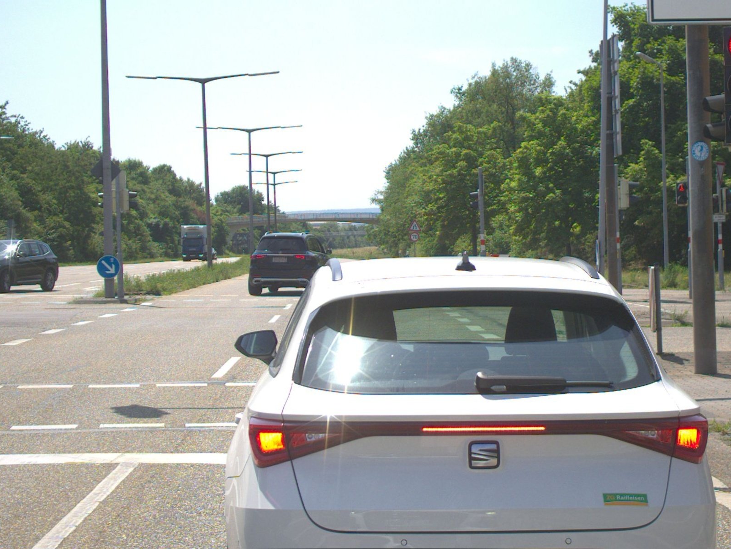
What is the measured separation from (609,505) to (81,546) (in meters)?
3.88

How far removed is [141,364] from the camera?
19.2 meters

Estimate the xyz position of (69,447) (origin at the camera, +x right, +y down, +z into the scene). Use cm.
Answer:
(-218, 127, 1160)

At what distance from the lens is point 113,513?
28.7 feet

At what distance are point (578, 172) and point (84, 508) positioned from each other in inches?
2253

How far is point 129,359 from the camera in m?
19.9

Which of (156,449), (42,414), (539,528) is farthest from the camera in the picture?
(42,414)

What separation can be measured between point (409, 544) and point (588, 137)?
60.7 meters

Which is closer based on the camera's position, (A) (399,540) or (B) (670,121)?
(A) (399,540)

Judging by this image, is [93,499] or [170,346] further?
[170,346]

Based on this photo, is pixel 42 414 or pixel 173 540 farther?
pixel 42 414

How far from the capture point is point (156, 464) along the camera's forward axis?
1071 cm

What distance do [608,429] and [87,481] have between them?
5.80m

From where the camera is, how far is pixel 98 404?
1473cm

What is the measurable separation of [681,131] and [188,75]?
74.5ft

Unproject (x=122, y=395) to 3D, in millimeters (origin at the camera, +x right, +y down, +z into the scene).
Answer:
(-2399, 1183, 15475)

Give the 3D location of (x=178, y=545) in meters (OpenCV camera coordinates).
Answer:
(-0.93, 1.34, 7.84)

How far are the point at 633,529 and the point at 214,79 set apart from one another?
2616 inches

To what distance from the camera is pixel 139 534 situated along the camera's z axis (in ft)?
26.9

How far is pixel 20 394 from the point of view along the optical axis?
15.6m

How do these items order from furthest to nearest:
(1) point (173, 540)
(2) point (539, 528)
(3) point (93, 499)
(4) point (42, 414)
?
(4) point (42, 414) > (3) point (93, 499) > (1) point (173, 540) > (2) point (539, 528)

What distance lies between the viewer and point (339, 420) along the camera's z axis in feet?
16.0

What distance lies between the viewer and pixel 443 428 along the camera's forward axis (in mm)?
4768
